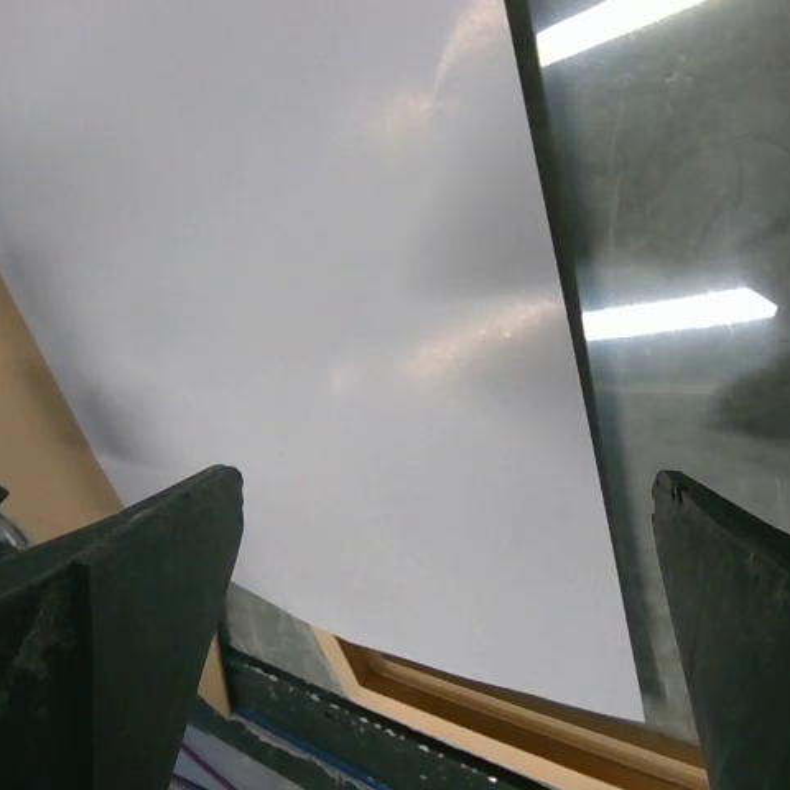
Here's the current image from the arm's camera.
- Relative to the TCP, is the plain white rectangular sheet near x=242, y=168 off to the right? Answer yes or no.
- no
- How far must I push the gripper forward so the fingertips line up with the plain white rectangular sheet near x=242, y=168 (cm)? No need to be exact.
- 10 centimeters
